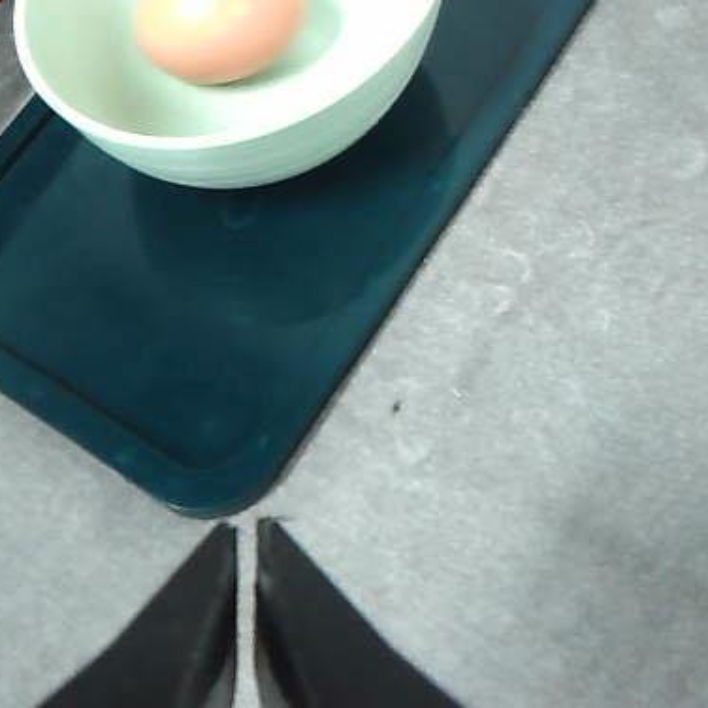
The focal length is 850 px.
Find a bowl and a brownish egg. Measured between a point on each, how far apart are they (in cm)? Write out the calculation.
Bowl: pixel (230, 64), depth ≈ 27.9 cm
Brownish egg: pixel (217, 14), depth ≈ 27.3 cm
Offset in the image plane ≈ 1.5 cm
Depth offset = 27.9 − 27.3 = 0.6 cm
Total distance = √(offset in the image plane² + depth offset²) = √(1.5² + 0.6²) = 1.6 cm
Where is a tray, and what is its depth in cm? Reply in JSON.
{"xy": [191, 326], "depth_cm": 27.3}
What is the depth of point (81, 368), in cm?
27.5
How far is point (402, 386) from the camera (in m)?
0.25
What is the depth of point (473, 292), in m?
0.26
